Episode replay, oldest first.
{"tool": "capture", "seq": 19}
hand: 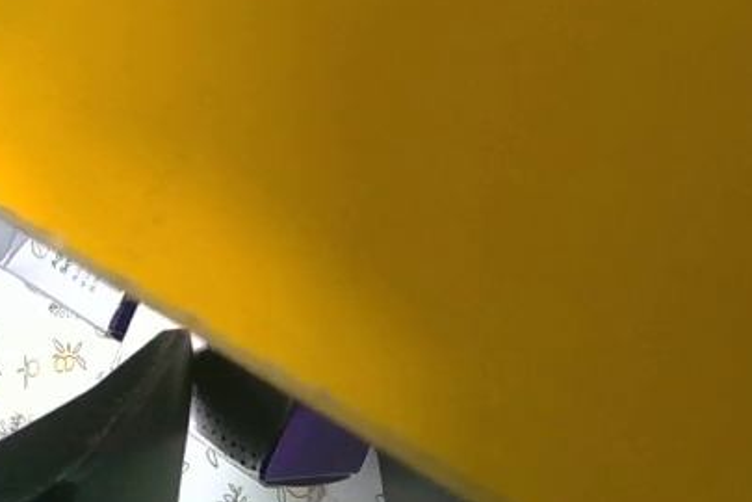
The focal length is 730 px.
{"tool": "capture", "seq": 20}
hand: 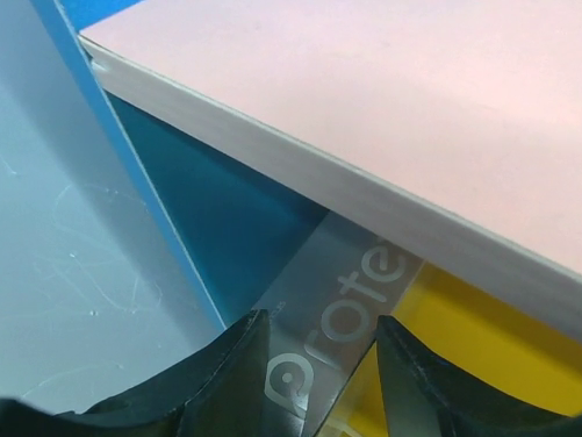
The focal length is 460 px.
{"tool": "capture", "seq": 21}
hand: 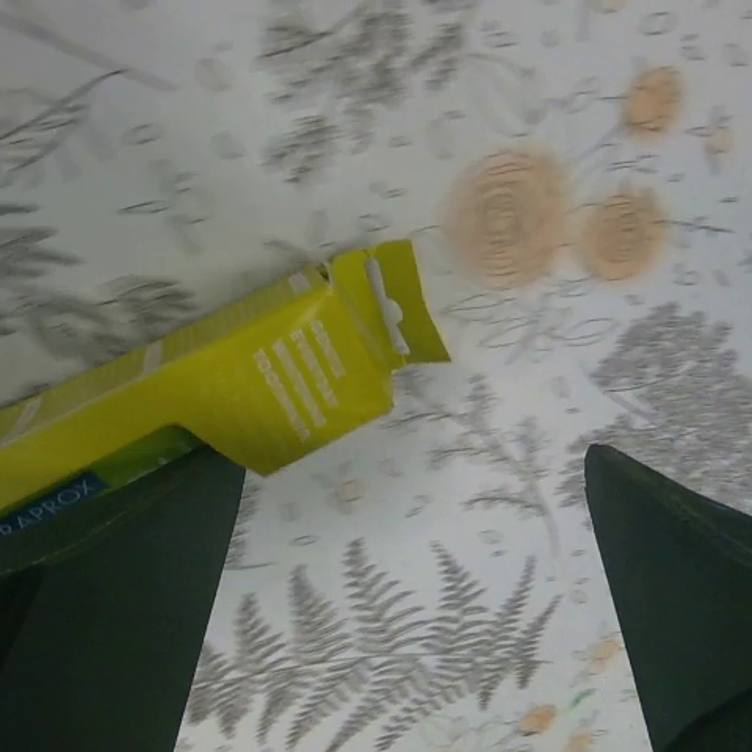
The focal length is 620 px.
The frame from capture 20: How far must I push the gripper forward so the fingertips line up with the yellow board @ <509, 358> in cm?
0.6 cm
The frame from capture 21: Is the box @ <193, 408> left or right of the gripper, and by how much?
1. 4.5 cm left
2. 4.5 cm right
1
